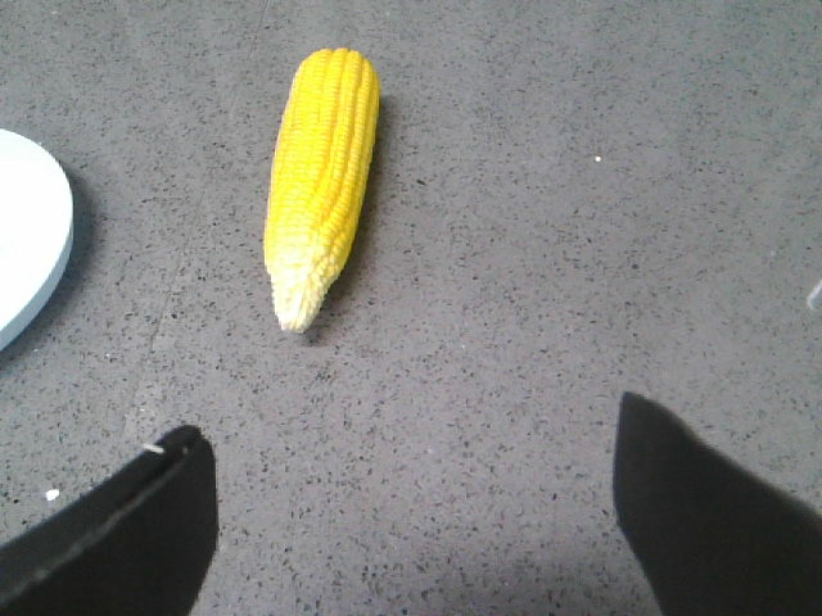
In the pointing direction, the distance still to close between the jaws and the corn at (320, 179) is 20.7 centimeters.
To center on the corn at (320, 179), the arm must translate left.
